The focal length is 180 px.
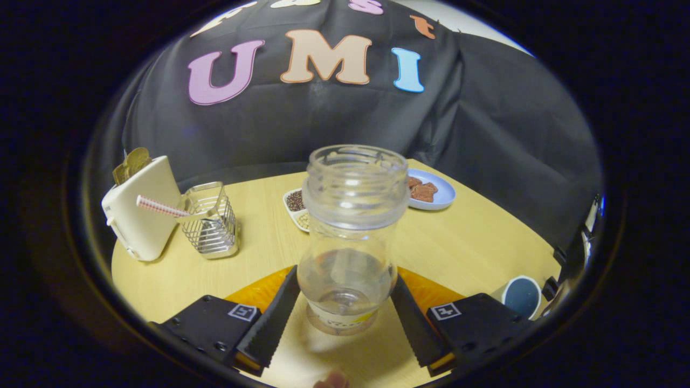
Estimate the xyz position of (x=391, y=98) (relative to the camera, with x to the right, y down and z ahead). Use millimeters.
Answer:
(182, -507, 629)

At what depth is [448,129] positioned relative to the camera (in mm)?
817

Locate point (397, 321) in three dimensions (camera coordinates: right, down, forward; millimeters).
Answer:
(57, 165, 157)

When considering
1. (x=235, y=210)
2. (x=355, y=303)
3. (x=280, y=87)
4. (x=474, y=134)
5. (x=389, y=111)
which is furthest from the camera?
(x=474, y=134)

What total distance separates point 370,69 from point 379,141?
37.8cm

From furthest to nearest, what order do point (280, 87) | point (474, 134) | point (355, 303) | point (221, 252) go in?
point (474, 134) → point (280, 87) → point (221, 252) → point (355, 303)

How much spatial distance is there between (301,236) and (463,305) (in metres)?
0.257

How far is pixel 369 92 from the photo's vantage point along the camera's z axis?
22.81 inches

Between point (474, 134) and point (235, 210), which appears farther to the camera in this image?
point (474, 134)

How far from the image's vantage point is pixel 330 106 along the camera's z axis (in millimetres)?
558

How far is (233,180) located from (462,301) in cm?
70.2

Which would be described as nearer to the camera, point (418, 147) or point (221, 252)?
point (221, 252)

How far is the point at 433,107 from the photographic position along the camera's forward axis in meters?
0.739

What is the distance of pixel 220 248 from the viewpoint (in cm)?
20.6

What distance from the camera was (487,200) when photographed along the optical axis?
16.68 inches

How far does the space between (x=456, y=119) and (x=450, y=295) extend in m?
1.133

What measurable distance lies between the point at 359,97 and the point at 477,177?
0.815 m

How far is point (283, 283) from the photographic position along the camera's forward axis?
0.107 m

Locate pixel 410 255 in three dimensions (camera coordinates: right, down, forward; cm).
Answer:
(9.7, 10.0, 25.8)

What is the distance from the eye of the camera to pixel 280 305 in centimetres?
8.5

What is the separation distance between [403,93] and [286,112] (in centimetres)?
52.3

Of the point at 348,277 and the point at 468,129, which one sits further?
the point at 468,129

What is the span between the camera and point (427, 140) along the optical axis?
82.7cm
